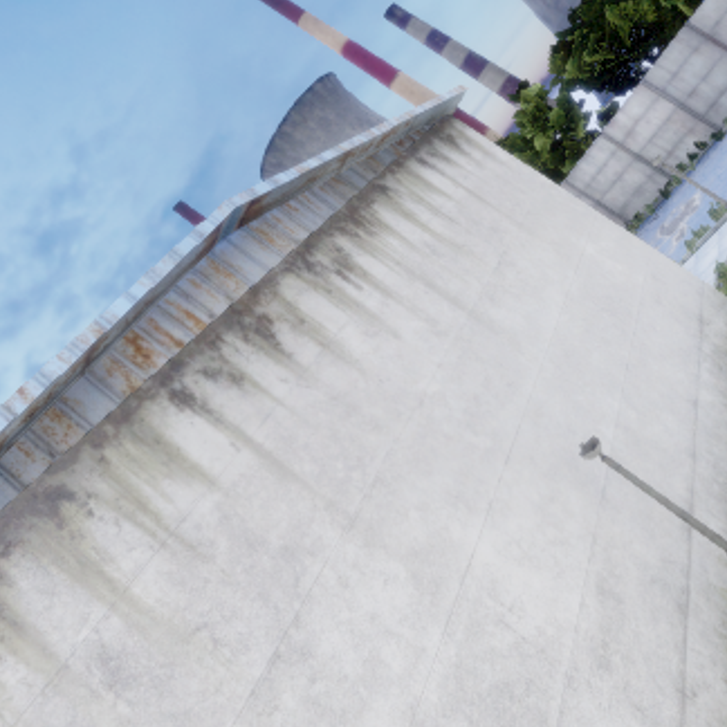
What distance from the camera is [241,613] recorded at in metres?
7.13

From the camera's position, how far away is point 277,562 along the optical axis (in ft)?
24.9

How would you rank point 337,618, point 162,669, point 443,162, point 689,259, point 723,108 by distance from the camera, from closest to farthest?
point 162,669, point 337,618, point 443,162, point 689,259, point 723,108

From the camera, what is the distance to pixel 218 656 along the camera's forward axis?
6827 mm

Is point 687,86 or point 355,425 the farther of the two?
point 687,86

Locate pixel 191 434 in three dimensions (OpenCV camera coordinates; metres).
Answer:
(-1.87, 0.70, 7.98)

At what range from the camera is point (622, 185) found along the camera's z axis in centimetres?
3181

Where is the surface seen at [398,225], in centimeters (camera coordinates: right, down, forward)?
(59, -243, 1221)

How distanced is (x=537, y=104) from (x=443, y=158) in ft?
68.7

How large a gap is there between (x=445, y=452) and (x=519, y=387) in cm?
208

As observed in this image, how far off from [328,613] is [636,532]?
15.4ft

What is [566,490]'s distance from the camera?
10.1 m

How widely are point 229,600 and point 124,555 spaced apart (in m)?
1.06

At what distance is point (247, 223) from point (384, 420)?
11.7 ft

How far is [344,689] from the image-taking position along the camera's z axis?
7.18m

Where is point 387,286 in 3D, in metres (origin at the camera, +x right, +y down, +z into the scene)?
(0.34, -1.25, 11.04)

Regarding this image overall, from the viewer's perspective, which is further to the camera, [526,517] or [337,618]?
[526,517]

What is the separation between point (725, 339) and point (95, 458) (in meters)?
12.3

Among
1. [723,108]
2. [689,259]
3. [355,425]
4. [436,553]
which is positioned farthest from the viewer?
[723,108]

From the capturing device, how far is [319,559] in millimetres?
7818

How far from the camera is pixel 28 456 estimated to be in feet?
23.0

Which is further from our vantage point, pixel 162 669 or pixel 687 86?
pixel 687 86

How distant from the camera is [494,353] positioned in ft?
36.7
